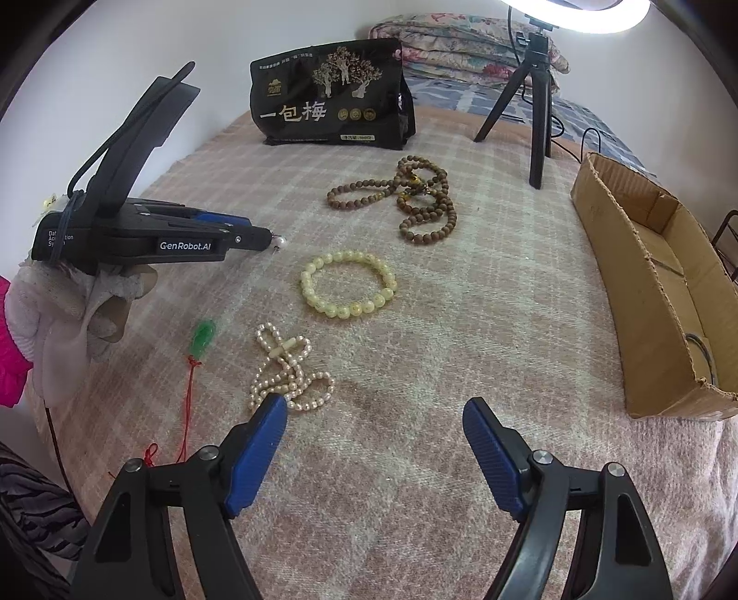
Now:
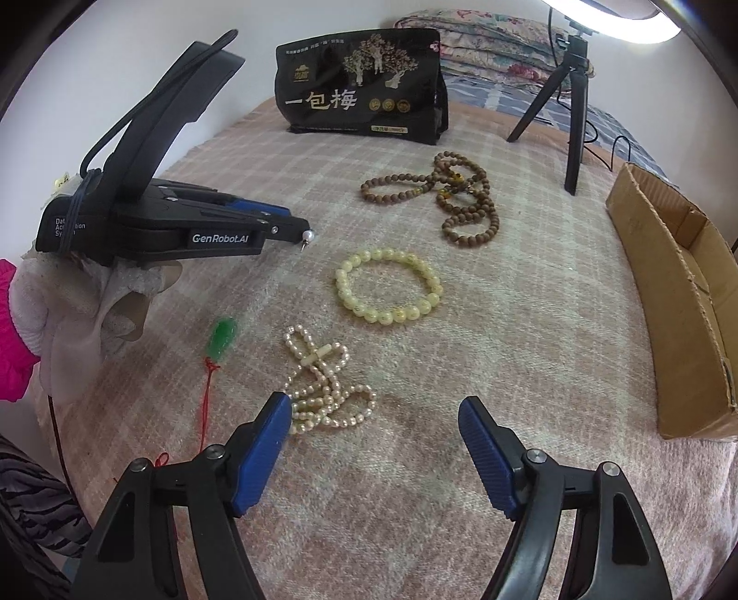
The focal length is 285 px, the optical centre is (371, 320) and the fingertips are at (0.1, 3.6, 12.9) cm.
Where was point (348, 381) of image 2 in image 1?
[310, 369]
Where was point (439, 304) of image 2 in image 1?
[393, 298]
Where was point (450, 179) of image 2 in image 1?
[410, 182]
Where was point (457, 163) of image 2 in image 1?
[419, 166]
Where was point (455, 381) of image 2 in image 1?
[407, 366]
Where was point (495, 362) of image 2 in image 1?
[446, 347]
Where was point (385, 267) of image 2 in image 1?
[346, 267]
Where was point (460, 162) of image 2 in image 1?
[421, 165]
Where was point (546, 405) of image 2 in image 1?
[499, 387]
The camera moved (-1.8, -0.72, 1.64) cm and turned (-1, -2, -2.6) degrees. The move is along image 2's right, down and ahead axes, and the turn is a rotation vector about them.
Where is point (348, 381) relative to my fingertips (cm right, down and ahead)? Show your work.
Match in image 1: (310, 369)
Lens distortion: small
Without the rotation = (310, 369) rotated by (1, 2, 2.6) degrees = (318, 361)
Shift in x = 318 - 348 = -30 px
Pixels from centre = 318 - 371 = -53 px
Depth = (focal length × move right - pixels from centre × move ahead) / shift = (285 × (-1.8) - (-53) × 1.64) / (-30) = (-513 - (-86.92)) / (-30) = -426.08 / (-30) = 14.2 cm
Right of the camera = (x - centre x) × depth / focal length = (348 - 371) × 14.2 / 285 = -1.1 cm
Down from the camera = (y - centre y) × depth / focal length = (381 - 320) × 14.2 / 285 = 3.0 cm
Offset = (right, down, depth) - fingertips = (-1.1, 3.0, 14.2) - (0.1, 3.6, 12.9) = (-1.2, -0.6, 1.3) cm
Between the fingers? maybe
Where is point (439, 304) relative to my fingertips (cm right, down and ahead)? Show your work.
Match in image 1: (393, 298)
Lens distortion: small
Without the rotation = (393, 298) rotated by (1, 2, 2.6) degrees = (404, 294)
Shift in x = 404 - 439 = -35 px
Pixels from centre = 404 - 371 = 33 px
Depth = (focal length × move right - pixels from centre × move ahead) / shift = (285 × (-1.8) - 33 × 1.64) / (-35) = (-513 - 54.12) / (-35) = -567.12 / (-35) = 16.2 cm
Right of the camera = (x - centre x) × depth / focal length = (439 - 371) × 16.2 / 285 = 3.9 cm
Down from the camera = (y - centre y) × depth / focal length = (304 - 320) × 16.2 / 285 = -0.9 cm
Offset = (right, down, depth) - fingertips = (3.9, -0.9, 16.2) - (0.1, 3.6, 12.9) = (3.8, -4.5, 3.3) cm
Between the fingers? no
